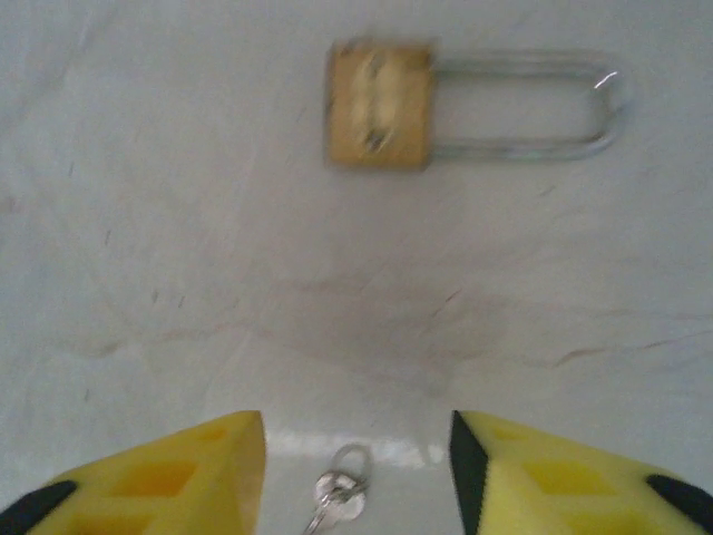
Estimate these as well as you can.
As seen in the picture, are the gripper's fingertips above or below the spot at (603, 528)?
above
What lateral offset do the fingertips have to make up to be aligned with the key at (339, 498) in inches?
0.2 left
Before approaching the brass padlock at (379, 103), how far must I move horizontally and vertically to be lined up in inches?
0.2 right / 2.4 up
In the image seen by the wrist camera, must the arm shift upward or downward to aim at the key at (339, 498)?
down
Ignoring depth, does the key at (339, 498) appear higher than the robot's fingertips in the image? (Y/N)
N
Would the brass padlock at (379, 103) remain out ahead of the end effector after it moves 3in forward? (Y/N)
N
